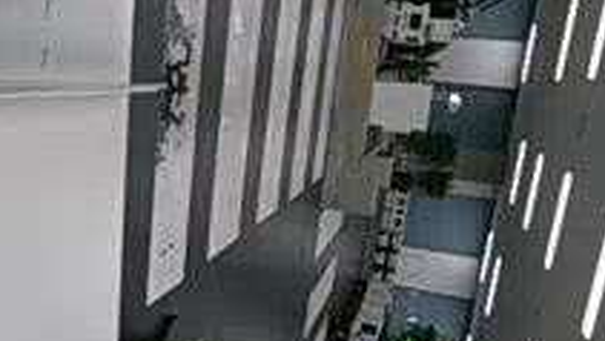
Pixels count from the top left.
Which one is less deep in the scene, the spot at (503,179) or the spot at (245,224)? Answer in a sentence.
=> Comparing the spot at (503,179) and the spot at (245,224), the smaller distance from the camera belongs to the spot at (245,224).
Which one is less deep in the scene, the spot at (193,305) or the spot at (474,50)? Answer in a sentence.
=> Comparing the spot at (193,305) and the spot at (474,50), the smaller distance from the camera belongs to the spot at (193,305).
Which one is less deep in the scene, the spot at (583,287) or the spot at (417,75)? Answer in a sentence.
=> Comparing the spot at (583,287) and the spot at (417,75), the smaller distance from the camera belongs to the spot at (583,287).
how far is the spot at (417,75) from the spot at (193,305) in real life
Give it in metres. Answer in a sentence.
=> The distance of the spot at (193,305) from the spot at (417,75) is about 7.25 m.
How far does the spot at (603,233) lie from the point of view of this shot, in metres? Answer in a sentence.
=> Along the camera's viewing axis, the spot at (603,233) is 6.38 m out.
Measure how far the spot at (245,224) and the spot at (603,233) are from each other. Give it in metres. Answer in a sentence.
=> Taking depth into account, the spot at (245,224) and the spot at (603,233) are 4.00 m apart.
